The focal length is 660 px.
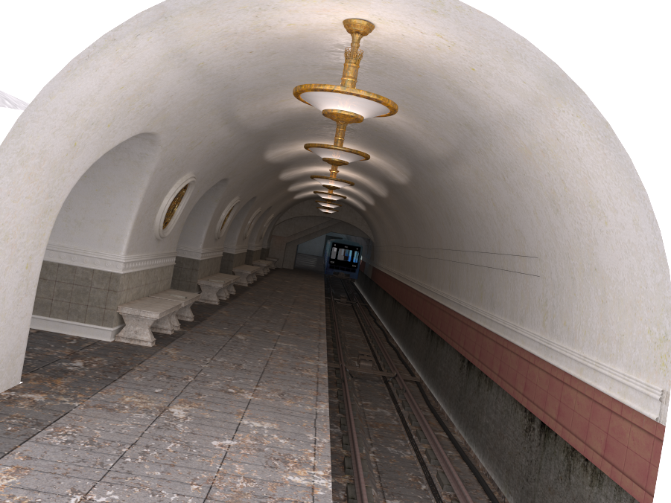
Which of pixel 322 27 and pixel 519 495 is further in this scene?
pixel 519 495

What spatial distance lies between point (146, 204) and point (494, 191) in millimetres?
4962

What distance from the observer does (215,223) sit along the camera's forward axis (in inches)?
636

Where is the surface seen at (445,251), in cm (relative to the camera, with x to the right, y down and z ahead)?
(241, 1, 1443)

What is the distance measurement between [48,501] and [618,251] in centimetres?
495

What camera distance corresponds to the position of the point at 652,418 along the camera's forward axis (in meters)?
5.28

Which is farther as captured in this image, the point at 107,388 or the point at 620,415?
the point at 107,388

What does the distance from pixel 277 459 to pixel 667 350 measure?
3.32m

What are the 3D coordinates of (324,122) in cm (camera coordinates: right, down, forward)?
(-20, -229, 1166)

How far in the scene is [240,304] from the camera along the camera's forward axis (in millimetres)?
16264

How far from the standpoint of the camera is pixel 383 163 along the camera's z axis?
14690mm

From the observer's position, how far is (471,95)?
7008 mm

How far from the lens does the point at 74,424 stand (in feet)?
18.8

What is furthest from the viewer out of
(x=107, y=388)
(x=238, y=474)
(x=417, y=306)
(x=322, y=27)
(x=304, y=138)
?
(x=417, y=306)

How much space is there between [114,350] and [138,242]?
5.90 feet

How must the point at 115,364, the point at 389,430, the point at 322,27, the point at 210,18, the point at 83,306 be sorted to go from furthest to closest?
the point at 389,430 > the point at 83,306 > the point at 115,364 > the point at 322,27 > the point at 210,18

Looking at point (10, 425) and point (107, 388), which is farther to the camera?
point (107, 388)

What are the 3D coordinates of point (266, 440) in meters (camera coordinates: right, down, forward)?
(-0.64, 1.76, 6.19)

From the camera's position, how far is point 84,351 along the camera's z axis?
8485 millimetres

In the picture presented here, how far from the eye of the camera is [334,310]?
26.4 metres

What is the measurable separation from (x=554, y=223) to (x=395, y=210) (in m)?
12.9

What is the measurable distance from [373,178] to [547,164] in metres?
11.5

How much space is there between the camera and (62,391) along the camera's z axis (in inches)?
260
